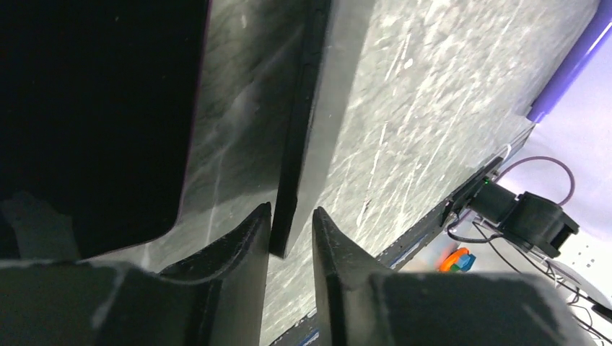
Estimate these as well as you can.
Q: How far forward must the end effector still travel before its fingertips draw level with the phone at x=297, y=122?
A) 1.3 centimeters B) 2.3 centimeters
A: B
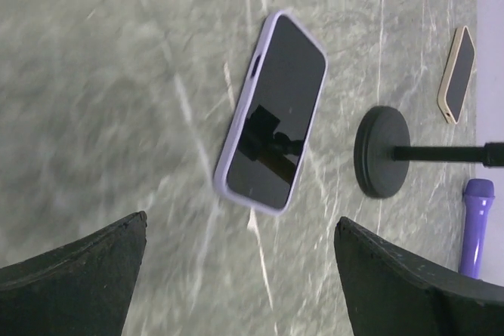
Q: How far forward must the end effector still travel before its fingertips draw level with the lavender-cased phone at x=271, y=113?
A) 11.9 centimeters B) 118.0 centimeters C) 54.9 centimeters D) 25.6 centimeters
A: A
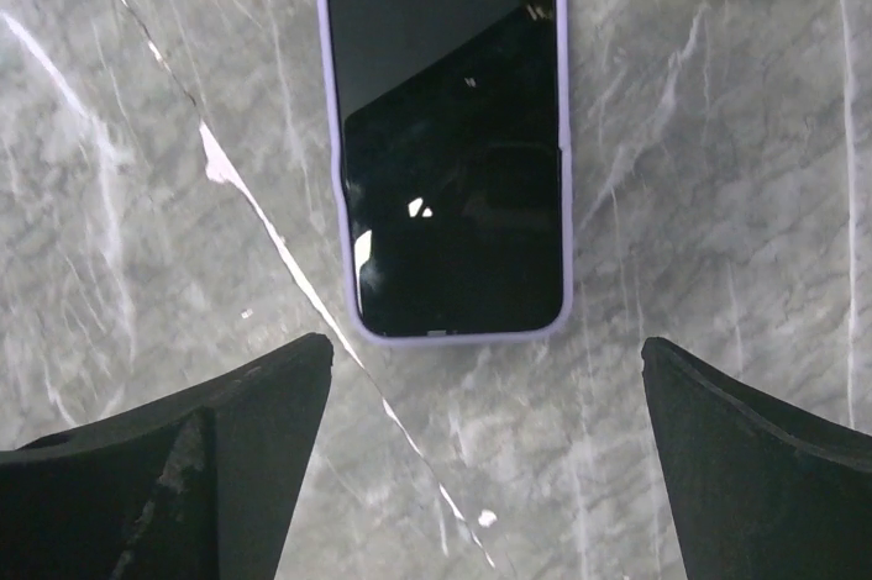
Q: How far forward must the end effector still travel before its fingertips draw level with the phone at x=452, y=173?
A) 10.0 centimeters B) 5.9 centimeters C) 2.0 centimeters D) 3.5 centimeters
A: B
